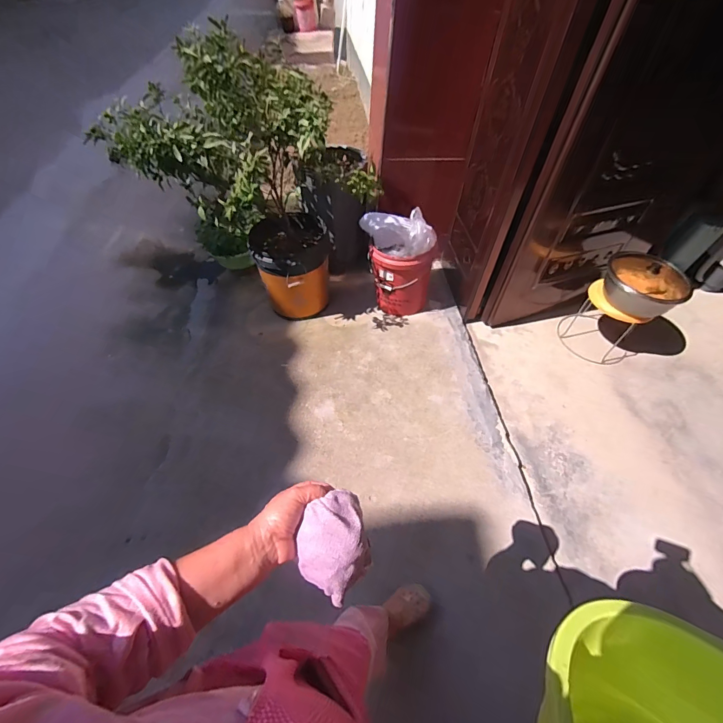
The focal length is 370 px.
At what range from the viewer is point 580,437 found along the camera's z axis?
62.00 inches

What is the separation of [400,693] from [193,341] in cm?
159.6

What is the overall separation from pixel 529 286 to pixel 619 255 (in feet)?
1.31

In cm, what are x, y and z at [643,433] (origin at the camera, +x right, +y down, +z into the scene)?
(119.1, 30.5, 155.3)

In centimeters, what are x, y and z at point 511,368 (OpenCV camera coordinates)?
(72.2, 3.5, 176.4)

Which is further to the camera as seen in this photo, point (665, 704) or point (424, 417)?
point (424, 417)

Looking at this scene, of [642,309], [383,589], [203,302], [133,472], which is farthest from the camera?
[203,302]

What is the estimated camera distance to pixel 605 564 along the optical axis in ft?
4.13

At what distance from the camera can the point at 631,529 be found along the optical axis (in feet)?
4.43

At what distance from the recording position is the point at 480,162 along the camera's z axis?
1.57m

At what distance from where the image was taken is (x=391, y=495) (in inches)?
52.92

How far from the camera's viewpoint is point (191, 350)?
69.38 inches

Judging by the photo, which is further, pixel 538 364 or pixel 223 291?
pixel 223 291

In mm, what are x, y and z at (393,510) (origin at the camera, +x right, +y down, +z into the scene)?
(114, 535, 1321)

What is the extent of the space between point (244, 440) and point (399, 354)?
796 millimetres

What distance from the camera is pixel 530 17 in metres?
1.18

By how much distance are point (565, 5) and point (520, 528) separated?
1.59m

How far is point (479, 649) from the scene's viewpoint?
43.57 inches

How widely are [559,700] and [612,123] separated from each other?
156.0cm

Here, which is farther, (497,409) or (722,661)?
(497,409)

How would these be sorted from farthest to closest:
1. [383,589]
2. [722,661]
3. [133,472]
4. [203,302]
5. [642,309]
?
[203,302] → [642,309] → [133,472] → [383,589] → [722,661]

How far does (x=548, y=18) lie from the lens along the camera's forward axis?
3.654ft

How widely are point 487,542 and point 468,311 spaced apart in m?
1.05
